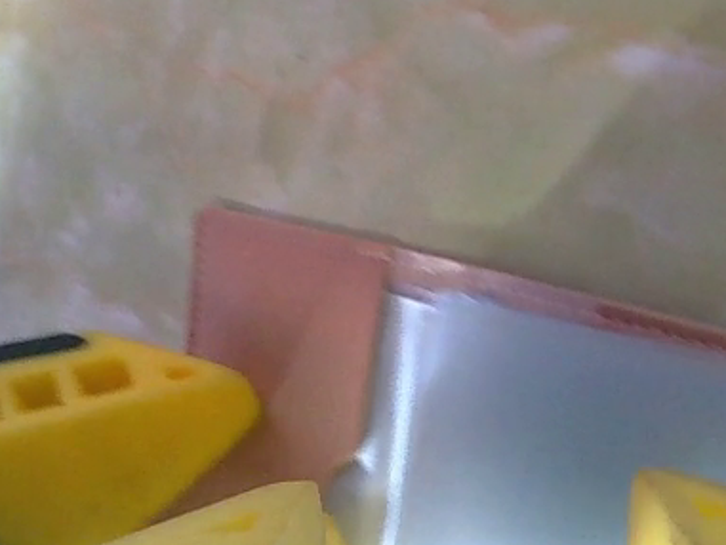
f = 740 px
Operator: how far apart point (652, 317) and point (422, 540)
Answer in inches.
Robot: 2.5in.
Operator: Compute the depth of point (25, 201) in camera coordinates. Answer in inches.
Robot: 9.4in.
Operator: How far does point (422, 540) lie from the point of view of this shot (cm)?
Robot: 14.5cm.
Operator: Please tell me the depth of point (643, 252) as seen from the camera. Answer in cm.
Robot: 11.2cm.
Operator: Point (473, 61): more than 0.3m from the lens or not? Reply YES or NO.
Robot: NO.
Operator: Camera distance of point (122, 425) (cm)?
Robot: 15.4cm.
